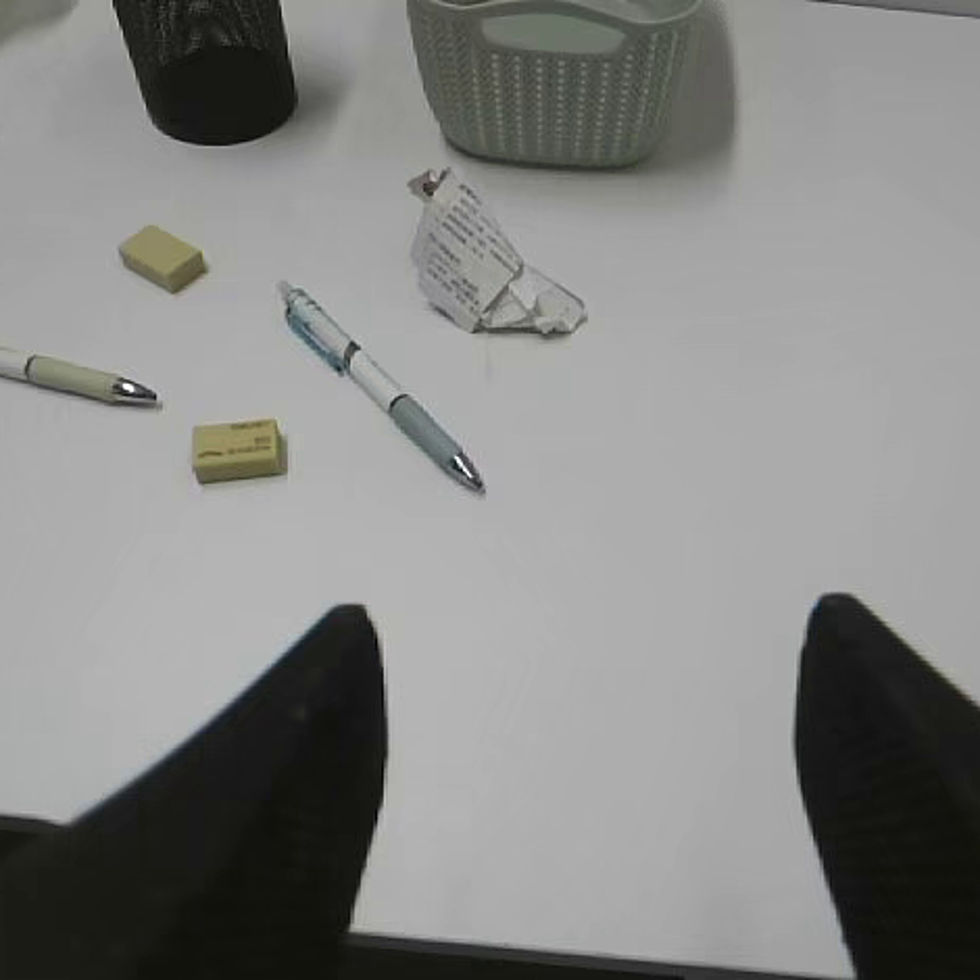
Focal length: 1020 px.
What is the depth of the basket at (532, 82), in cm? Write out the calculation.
Physical span: about 12.4 cm
Edge pixels: (424, 83), (676, 83)
Span in the image = 676 - 424 = 252 px
Distance = focal length * physical span / span in the image = 1020 * 12.4 / 252 = 50.2 cm
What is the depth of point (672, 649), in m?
0.371
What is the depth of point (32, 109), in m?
0.534
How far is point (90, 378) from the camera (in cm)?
41.9
